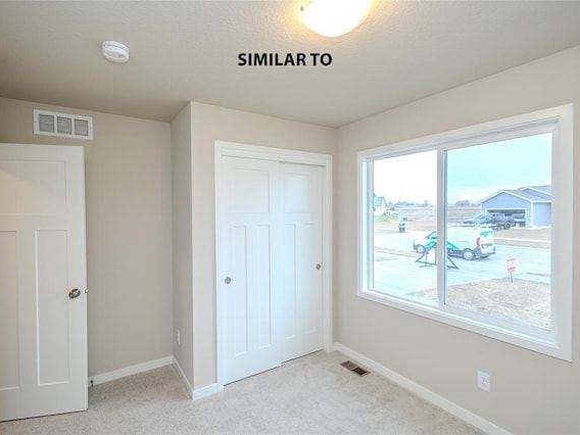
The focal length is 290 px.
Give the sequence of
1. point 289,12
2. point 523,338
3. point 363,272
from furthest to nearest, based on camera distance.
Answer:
point 363,272 → point 523,338 → point 289,12

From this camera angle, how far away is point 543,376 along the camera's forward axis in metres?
1.82

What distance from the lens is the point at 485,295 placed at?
2.18m

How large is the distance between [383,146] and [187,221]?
193 centimetres

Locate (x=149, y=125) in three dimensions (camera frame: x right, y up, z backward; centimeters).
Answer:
(-141, 92, -290)

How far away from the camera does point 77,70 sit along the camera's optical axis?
6.13 feet

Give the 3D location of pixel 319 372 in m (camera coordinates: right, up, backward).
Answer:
(0.28, -1.49, -2.83)

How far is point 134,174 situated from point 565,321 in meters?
3.47

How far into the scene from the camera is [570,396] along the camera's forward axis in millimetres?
1723

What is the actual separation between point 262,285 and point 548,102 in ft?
8.24

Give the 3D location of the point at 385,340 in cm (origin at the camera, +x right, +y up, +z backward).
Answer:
(90, -117, -278)

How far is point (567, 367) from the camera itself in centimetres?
173

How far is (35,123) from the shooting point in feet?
7.91

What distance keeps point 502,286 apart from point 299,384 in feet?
5.97

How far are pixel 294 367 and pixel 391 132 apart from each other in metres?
2.46

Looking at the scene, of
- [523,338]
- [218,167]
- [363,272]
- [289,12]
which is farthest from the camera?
[363,272]

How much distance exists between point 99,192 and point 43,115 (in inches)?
29.4

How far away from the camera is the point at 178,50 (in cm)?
166

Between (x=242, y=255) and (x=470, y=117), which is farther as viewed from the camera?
(x=242, y=255)

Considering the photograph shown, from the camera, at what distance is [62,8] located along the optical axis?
1309 mm

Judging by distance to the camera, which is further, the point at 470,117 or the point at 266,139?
the point at 266,139

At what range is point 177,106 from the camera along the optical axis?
2535 millimetres
